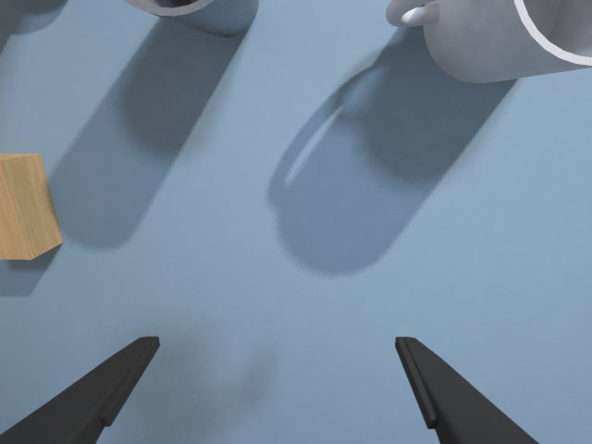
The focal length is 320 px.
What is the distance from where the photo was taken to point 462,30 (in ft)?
0.575

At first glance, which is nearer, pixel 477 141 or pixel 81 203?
pixel 477 141

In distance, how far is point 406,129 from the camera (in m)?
0.244

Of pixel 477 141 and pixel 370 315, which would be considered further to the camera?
pixel 370 315

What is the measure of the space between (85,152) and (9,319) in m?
0.197

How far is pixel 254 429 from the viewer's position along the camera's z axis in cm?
35.3

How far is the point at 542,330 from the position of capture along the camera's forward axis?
0.981 ft

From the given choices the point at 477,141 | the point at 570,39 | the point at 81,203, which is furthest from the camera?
the point at 81,203

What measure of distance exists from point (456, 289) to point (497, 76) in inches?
6.96

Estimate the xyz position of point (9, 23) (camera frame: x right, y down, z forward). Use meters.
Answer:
(-0.204, -0.141, 0.229)

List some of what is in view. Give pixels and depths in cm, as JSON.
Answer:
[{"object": "block", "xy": [26, 208], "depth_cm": 24.7}]

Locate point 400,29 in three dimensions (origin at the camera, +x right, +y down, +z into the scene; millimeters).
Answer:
(72, -133, 222)

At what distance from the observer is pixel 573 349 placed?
0.999ft

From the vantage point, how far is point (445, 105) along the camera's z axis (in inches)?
9.35

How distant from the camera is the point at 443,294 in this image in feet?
0.951

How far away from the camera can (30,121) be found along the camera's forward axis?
251 mm

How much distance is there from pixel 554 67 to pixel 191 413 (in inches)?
16.33

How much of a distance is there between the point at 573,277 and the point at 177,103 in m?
0.361
